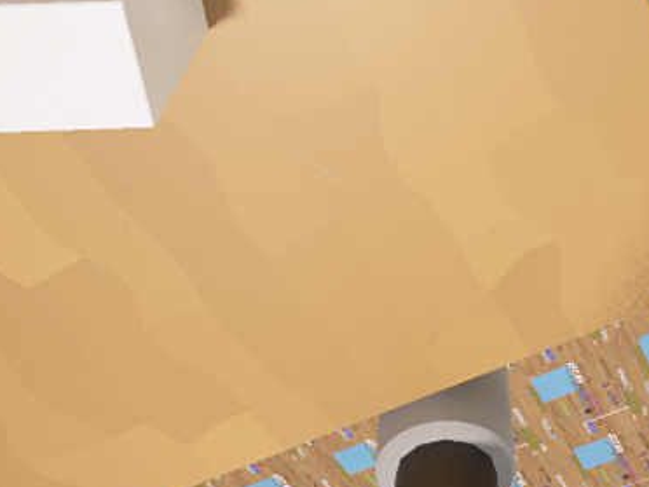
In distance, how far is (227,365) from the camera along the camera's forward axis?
21.21 inches

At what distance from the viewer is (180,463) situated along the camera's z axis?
0.59m

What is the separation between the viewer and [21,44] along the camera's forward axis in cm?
33.1

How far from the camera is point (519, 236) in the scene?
468mm

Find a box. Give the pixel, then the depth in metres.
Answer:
[67,28], 0.326 metres

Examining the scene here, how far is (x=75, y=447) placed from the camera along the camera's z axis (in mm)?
589

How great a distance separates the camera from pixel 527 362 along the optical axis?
1.60 m
